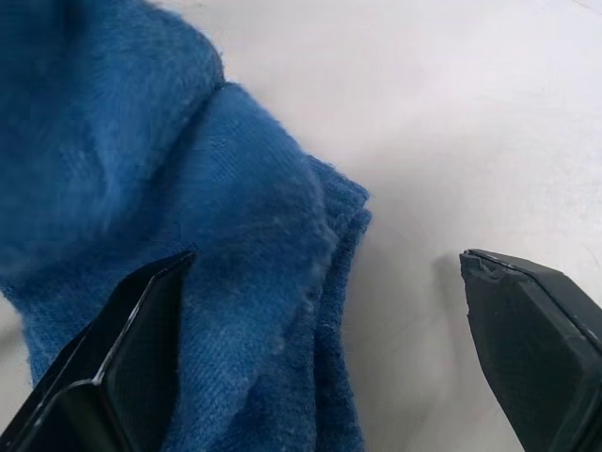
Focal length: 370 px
Question: How far into the scene is the spot at pixel 381,183, counting from the camera in meters? Tell me briefly.
Answer: I'd say 0.117 m.

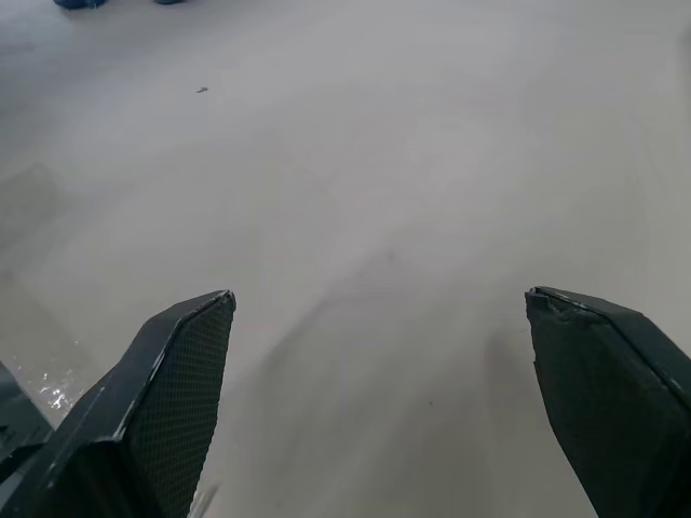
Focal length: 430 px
Question: How far into the scene is the spot at pixel 303,411, counting from the camera in meters? Tell me briefly.
Answer: I'd say 0.130 m.

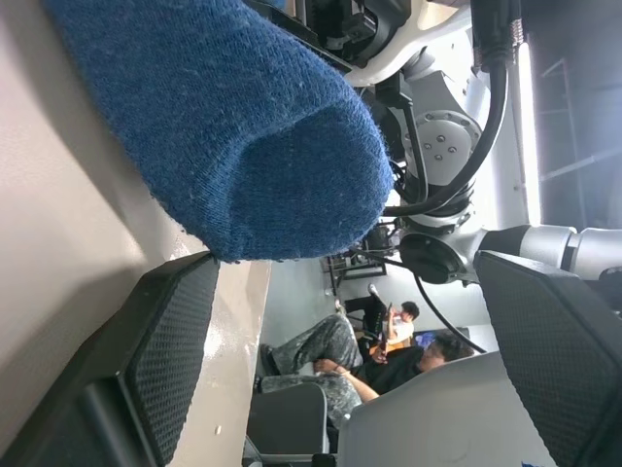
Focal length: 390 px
Question: How far into the scene is the spot at pixel 32,245, counting from the camera in meters? Tell me briefly.
Answer: I'd say 0.065 m.

